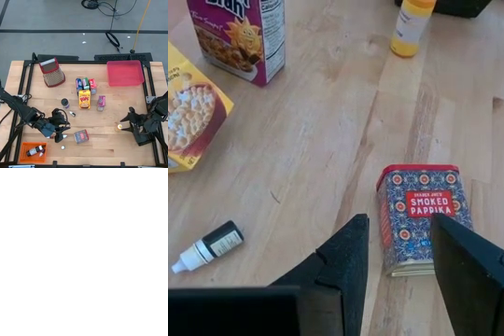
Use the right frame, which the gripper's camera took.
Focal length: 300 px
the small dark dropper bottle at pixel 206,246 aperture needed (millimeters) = 17
